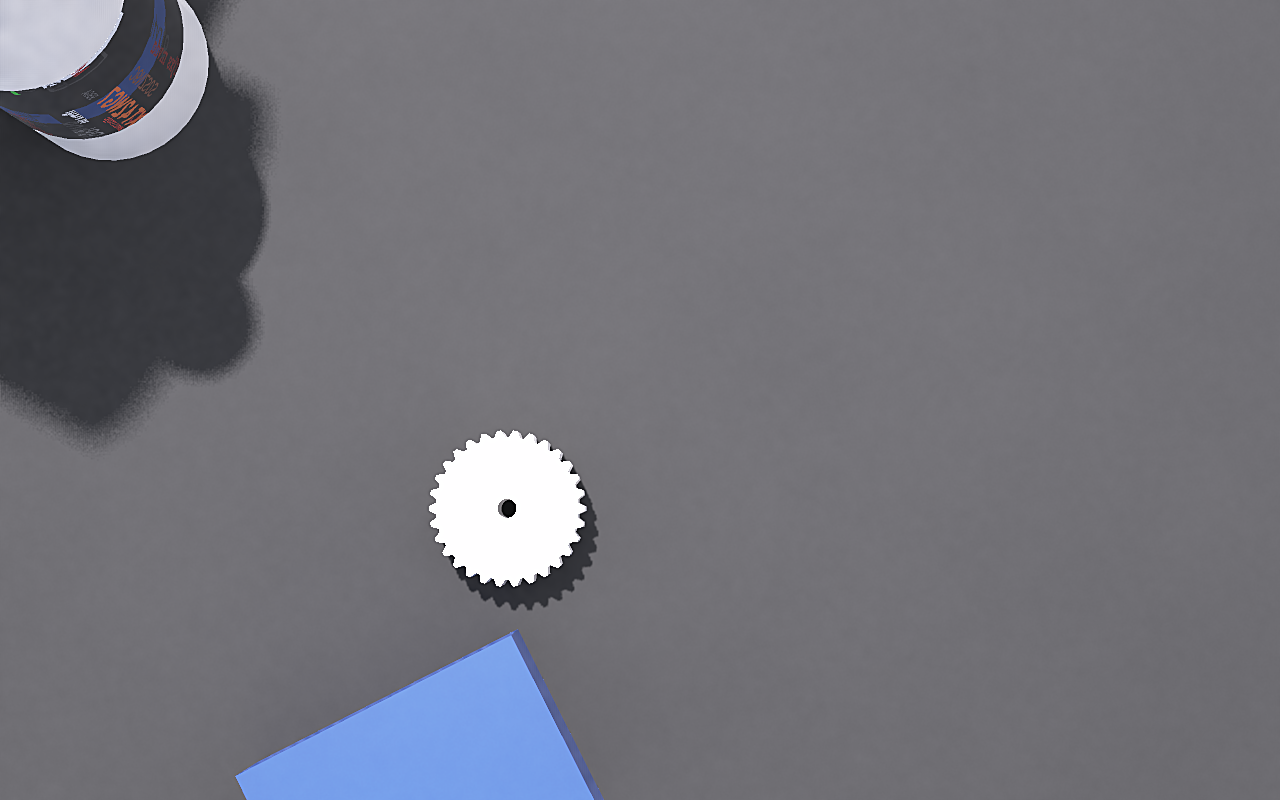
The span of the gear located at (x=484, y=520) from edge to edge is 46 mm.
